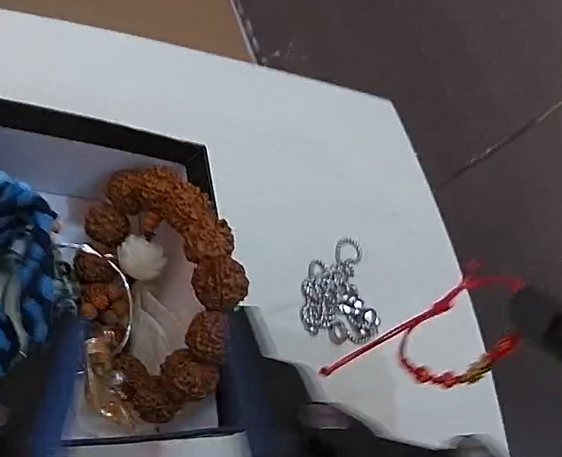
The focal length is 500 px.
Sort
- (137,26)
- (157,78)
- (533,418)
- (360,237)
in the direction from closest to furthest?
(157,78)
(360,237)
(533,418)
(137,26)

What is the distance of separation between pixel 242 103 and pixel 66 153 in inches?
6.79

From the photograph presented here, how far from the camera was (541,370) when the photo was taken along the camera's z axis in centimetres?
67.6

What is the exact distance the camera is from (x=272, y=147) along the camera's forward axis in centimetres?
33.5

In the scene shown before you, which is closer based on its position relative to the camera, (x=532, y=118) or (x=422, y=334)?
(x=422, y=334)

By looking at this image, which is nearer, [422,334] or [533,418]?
[422,334]

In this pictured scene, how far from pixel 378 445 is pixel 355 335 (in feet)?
0.763

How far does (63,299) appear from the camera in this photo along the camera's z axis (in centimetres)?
17.2

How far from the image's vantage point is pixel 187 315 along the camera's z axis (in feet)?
0.583

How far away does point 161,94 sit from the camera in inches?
11.38

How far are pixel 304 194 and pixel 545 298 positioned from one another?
18.6 centimetres

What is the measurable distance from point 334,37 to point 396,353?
0.820m

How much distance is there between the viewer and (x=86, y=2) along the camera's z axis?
910 mm

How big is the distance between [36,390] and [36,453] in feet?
0.054

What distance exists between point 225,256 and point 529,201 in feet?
2.218

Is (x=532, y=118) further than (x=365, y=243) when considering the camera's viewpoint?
Yes

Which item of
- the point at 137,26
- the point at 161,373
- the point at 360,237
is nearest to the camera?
the point at 161,373

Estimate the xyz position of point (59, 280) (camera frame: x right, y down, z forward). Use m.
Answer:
(-0.080, 0.020, 0.171)

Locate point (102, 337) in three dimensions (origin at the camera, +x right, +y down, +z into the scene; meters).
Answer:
(-0.066, 0.042, 0.178)

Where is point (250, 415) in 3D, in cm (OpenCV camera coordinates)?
(-0.4, 3.5, 8.9)

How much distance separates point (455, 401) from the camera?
0.353m

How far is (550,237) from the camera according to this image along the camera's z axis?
26.95 inches

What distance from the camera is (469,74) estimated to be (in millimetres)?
783
